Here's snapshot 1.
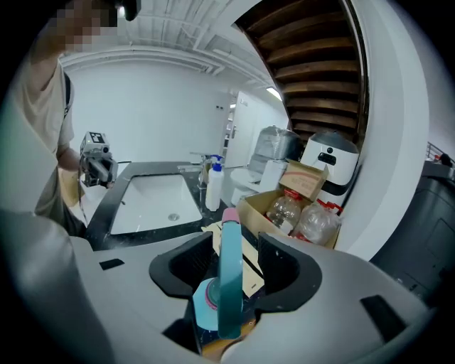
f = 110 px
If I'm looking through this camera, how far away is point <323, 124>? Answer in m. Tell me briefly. Somewhere near 1.4 m.
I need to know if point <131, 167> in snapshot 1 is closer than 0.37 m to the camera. no
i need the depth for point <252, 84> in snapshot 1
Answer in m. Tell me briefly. I'd say 2.1 m.
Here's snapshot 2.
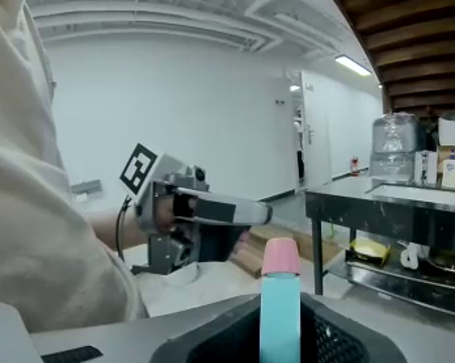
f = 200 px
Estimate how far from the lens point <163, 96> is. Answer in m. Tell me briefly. Depth: 2.1 m.
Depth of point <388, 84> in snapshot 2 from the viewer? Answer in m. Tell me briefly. About 2.0 m from the camera.
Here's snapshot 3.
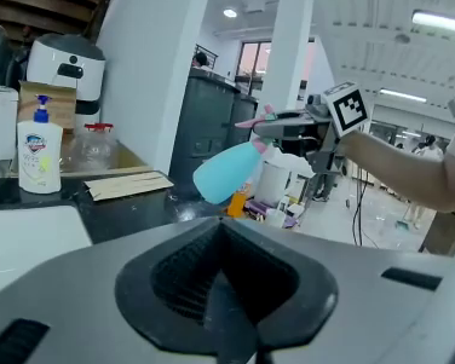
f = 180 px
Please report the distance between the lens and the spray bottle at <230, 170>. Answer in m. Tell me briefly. Maybe 0.3 m.
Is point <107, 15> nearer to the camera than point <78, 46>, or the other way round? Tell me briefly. Point <78, 46> is nearer the lens.
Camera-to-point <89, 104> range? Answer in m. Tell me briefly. Close to 1.0 m.
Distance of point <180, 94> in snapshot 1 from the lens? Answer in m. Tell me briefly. Looks like 1.7 m.
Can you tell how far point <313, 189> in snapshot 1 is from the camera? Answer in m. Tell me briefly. 0.7 m.
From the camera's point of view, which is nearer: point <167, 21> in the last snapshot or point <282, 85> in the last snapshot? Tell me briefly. I'd say point <167, 21> in the last snapshot.
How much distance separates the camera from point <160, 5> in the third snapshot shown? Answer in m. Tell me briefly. 0.7 m or so.
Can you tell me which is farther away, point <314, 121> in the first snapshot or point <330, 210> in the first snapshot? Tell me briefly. My answer is point <314, 121> in the first snapshot.
